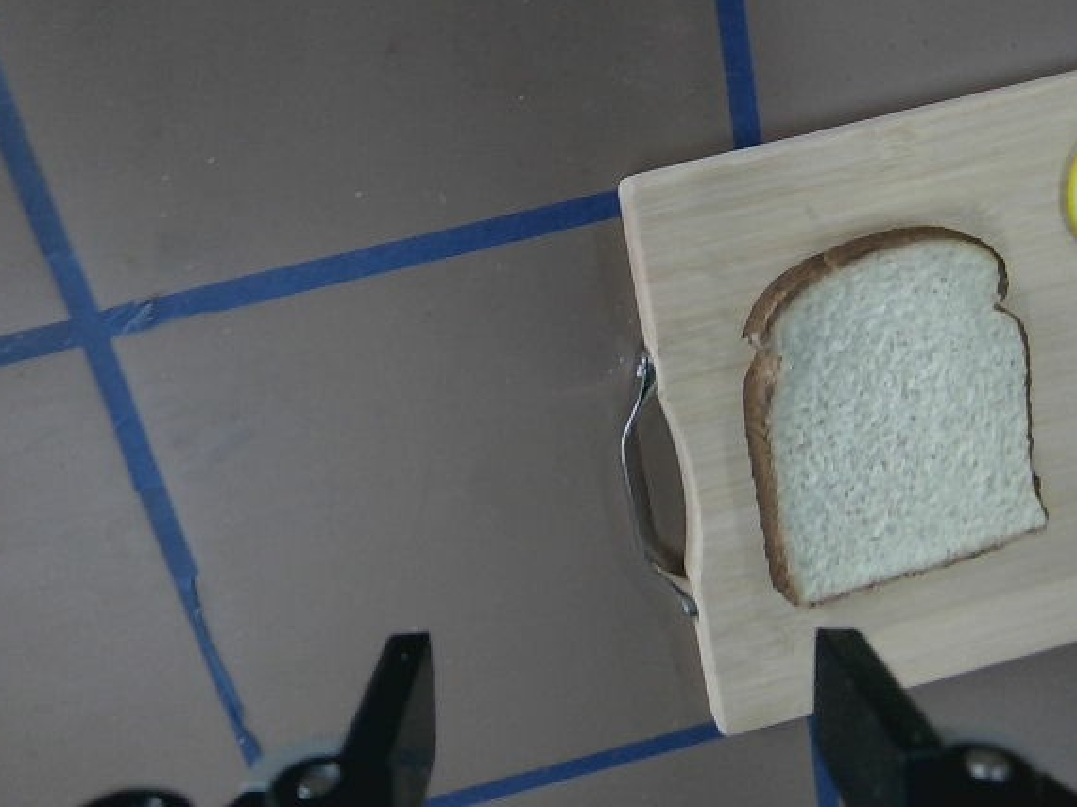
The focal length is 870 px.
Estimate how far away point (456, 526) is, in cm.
34.1
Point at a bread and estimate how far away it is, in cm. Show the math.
Pixel: (888, 371)
Opposite edges: (748, 434), (1029, 387)
Apparent size = sqrt((1029 - 748)**2 + (434 - 387)**2) = 285 px
Physical size ~ 10.6 cm
Distance from the camera = focal length * physical size / apparent size = 870 * 10.6 / 285 = 32.4 cm
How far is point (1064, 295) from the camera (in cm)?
33.0
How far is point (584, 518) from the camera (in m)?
0.347
